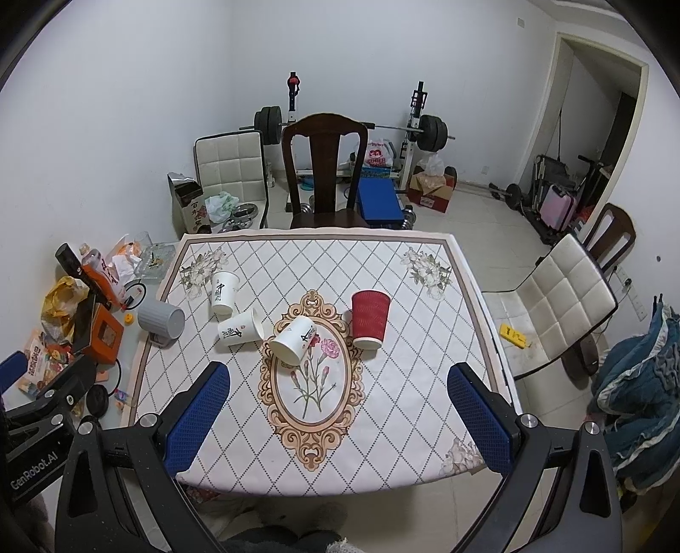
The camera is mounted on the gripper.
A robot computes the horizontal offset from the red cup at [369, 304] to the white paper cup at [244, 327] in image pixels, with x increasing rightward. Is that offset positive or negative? negative
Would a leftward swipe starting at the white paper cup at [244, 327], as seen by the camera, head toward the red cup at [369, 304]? no
